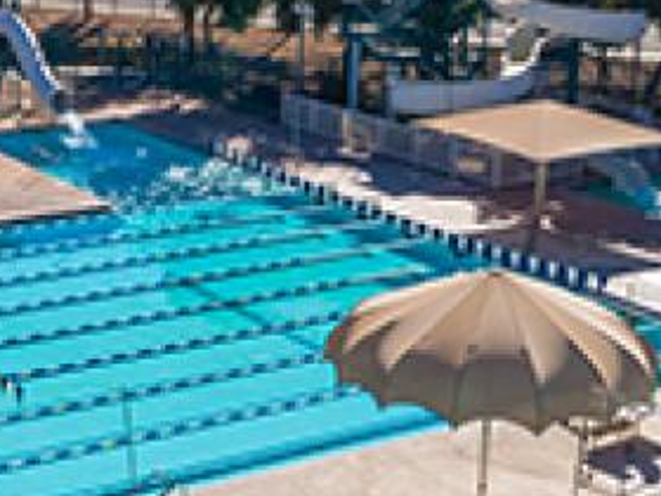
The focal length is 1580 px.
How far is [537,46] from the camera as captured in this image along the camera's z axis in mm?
40643

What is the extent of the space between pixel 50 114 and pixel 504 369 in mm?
24379

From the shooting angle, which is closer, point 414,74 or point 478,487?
point 478,487

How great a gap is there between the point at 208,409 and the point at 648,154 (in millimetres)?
18534

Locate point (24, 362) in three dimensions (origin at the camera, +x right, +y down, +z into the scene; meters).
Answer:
(-4.70, 1.76, 24.04)

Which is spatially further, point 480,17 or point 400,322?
point 480,17

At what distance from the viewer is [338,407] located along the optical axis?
2272 centimetres

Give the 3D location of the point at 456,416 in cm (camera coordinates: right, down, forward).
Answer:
(130, 177, 1673)

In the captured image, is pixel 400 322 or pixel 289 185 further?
pixel 289 185

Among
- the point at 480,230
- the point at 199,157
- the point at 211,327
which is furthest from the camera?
the point at 199,157

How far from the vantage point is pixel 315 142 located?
1530 inches

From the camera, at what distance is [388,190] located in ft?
112

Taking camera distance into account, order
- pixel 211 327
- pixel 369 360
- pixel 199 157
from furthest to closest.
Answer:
pixel 199 157 → pixel 211 327 → pixel 369 360

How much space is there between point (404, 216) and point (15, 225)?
7.76 metres

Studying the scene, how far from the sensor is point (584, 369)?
17219mm

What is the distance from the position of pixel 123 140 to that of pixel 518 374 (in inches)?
928

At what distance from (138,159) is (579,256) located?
12.0 meters

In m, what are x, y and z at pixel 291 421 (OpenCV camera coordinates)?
(-0.55, 2.43, 22.20)

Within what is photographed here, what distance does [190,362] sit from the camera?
24309 mm

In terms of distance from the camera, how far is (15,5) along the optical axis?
4557cm

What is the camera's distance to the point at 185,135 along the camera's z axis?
128ft

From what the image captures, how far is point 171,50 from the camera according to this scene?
46.5 meters

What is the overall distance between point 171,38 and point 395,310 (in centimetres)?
3550
